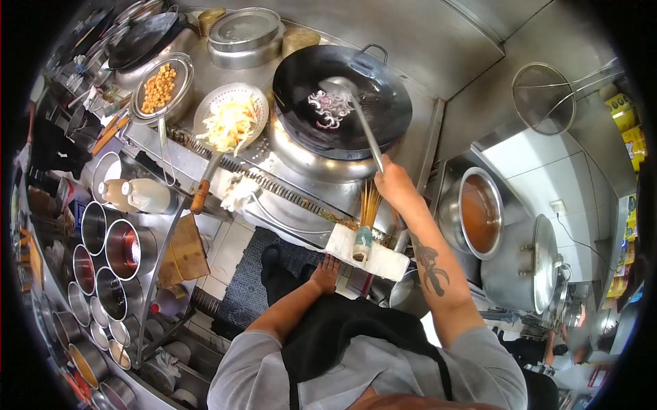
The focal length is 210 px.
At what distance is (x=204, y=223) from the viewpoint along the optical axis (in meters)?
1.006

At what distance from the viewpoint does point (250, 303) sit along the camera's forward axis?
1183 mm

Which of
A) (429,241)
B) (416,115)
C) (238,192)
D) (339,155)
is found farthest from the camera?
(416,115)

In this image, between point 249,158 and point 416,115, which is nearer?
point 249,158

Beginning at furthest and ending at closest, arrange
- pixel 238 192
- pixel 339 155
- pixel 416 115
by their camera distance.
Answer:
pixel 416 115 → pixel 339 155 → pixel 238 192

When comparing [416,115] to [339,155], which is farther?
[416,115]

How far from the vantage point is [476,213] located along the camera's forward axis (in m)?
0.750

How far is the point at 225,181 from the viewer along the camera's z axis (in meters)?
0.584

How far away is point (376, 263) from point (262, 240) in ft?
2.840

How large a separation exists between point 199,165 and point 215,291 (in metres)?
0.968

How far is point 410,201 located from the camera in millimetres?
378

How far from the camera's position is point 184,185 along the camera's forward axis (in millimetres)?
1204

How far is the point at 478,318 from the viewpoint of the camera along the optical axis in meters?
0.256

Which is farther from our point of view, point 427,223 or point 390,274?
point 390,274

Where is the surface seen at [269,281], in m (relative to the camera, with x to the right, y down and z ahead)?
(-0.317, 0.379, 1.013)

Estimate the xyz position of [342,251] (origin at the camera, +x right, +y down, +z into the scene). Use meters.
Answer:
(0.035, 0.126, 0.608)

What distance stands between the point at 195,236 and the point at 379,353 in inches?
33.59

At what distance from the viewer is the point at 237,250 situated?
1.247 metres

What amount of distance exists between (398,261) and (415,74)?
2.897ft

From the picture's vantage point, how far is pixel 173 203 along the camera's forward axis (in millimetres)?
510

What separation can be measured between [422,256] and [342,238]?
0.946ft

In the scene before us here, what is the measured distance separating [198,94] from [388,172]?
73.5 centimetres

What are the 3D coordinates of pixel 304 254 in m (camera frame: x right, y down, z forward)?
(-0.179, 0.310, 1.408)
